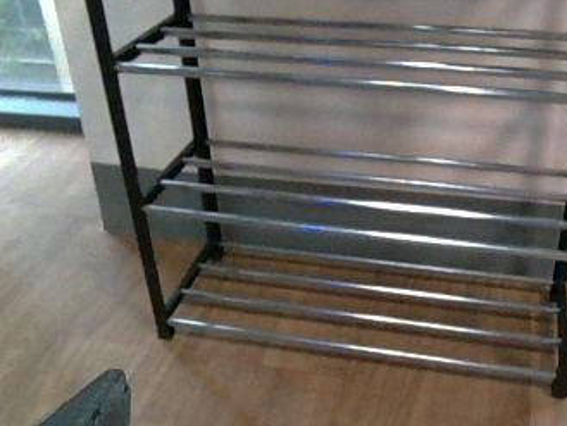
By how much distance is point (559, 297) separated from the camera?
0.85 metres

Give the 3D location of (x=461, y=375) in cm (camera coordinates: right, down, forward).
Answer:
(21.3, 19.5, 80.1)

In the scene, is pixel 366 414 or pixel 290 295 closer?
pixel 366 414

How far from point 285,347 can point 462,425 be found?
0.806 ft

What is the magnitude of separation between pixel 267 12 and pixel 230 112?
0.570 feet

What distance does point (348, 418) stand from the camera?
2.499ft

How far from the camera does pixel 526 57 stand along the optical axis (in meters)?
0.75

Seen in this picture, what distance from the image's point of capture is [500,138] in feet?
2.97

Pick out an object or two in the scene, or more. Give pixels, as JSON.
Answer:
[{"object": "black shoe rack", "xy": [362, 78]}]

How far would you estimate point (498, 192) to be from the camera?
0.94 metres

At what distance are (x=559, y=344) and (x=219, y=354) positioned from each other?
41.4 cm

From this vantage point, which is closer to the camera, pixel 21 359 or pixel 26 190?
pixel 21 359

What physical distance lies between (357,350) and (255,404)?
0.14 metres

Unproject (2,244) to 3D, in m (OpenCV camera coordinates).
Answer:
(-0.446, 0.051, 1.150)

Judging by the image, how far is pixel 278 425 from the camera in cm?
76.4

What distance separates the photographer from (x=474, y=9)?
0.80 meters

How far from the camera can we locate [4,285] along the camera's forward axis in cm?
104.5
